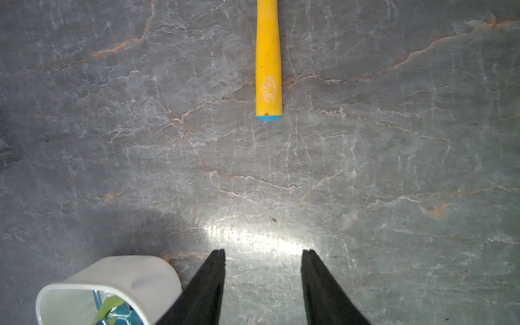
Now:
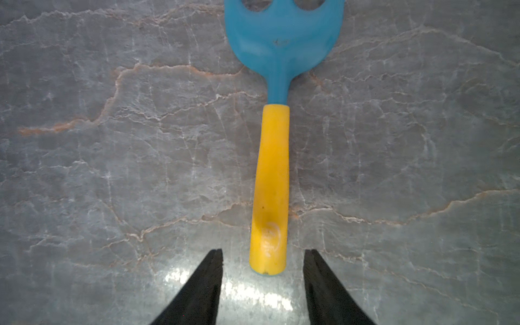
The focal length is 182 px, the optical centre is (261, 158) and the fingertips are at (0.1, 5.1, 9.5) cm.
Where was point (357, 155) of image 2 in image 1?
[333, 27]
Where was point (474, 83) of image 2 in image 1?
out of view
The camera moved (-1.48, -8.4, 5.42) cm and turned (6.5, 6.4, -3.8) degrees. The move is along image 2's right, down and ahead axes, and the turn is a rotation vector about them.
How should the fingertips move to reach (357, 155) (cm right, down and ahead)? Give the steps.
Match in image 1: (333, 27)
Lens distortion: small, but non-square pixels can throw off triangulation
Depth ≈ 12.8 cm
Right of the camera = (x - centre x) · depth / focal length = (357 - 261) · 12.8 / 182 = 6.8 cm
Down from the camera = (y - centre y) · depth / focal length = (155 - 158) · 12.8 / 182 = -0.2 cm
From the fingertips = (right, down, depth) - fingertips = (6.8, -0.2, 12.8) - (0.1, 5.1, 9.5) = (6.7, -5.3, 3.3) cm
Between the fingers? no
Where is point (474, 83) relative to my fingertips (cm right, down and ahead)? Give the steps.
Match in image 1: out of view, so can't triangulate
Depth ≈ 11.8 cm
Right of the camera ≈ 13.9 cm
Down from the camera ≈ -4.5 cm
From the fingertips = (right, down, depth) - fingertips = (13.9, -4.5, 11.8) - (0.1, 5.1, 9.5) = (13.8, -9.6, 2.3) cm
Between the fingers? no
